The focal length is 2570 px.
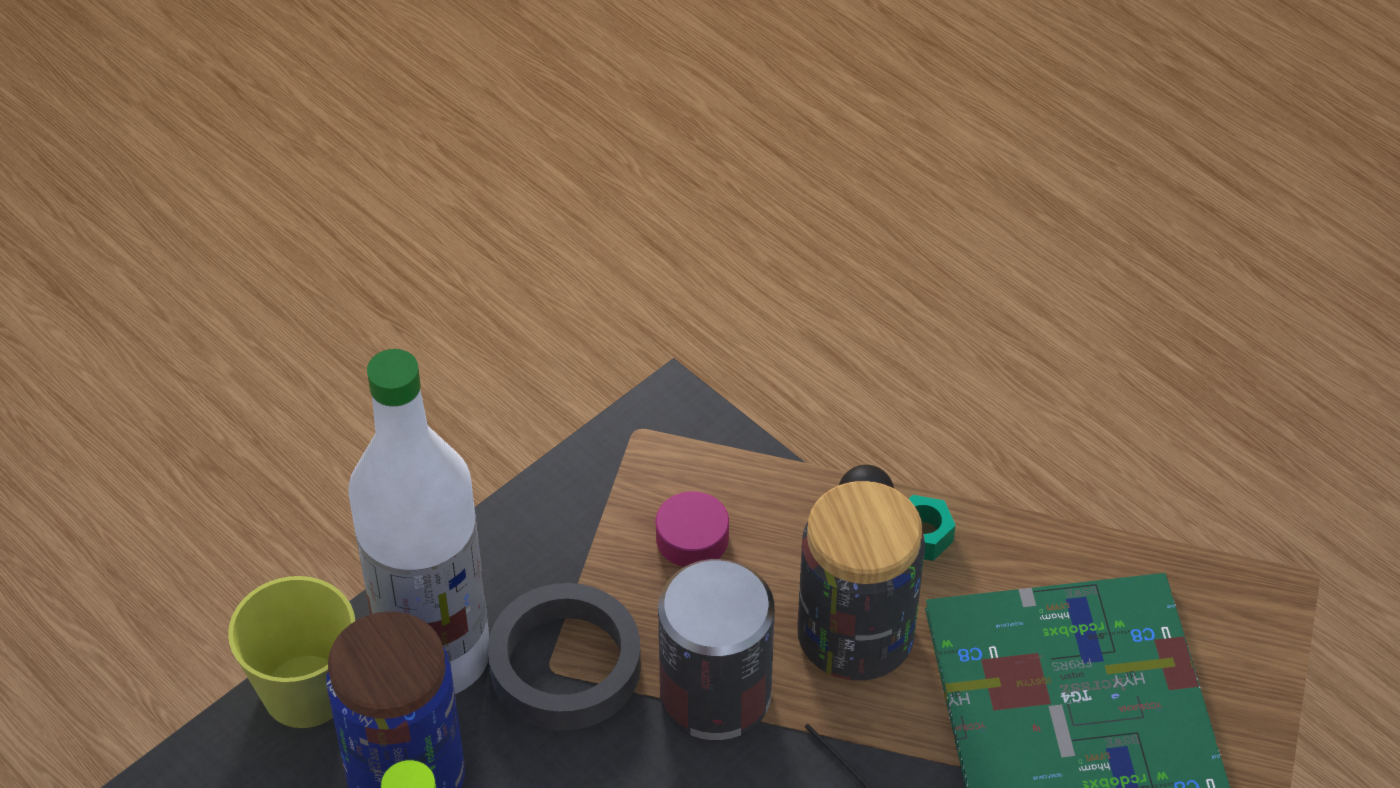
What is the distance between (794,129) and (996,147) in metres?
0.252

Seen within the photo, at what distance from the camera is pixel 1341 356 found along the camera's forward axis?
9.753ft

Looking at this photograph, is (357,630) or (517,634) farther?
(517,634)

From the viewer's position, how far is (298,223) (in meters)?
3.103

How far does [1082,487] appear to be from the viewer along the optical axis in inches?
112.38

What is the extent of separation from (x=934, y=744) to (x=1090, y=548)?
0.645 ft

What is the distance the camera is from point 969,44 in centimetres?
329.8

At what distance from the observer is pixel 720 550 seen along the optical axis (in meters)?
1.773

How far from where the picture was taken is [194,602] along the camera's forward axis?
2758 mm

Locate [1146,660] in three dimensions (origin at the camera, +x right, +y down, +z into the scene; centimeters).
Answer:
(29.8, 17.8, 171.4)

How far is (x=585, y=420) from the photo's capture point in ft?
9.559

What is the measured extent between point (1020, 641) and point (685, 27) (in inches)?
68.25

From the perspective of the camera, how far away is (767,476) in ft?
5.984

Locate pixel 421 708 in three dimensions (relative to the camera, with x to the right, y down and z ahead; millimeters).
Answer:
(-169, 191, 1556)

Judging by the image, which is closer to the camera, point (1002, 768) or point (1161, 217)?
point (1002, 768)

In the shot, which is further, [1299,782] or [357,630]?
[1299,782]

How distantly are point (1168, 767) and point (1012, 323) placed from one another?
4.531 feet
